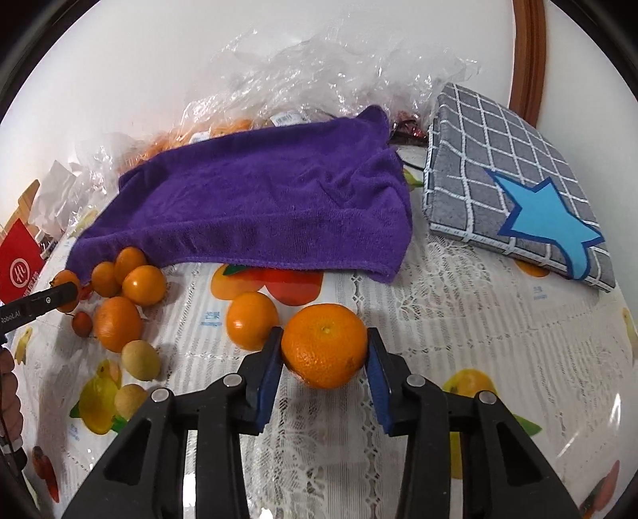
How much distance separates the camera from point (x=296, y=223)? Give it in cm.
That's 15.1 cm.
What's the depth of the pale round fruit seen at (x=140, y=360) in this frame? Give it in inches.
4.4 in.
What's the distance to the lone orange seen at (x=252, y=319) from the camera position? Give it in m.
Roughly 0.124 m.
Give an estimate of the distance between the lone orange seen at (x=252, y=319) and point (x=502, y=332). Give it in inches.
I get 6.1 in.
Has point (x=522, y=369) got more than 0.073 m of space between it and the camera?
yes
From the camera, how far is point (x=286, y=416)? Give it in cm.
11.1 cm, roughly.
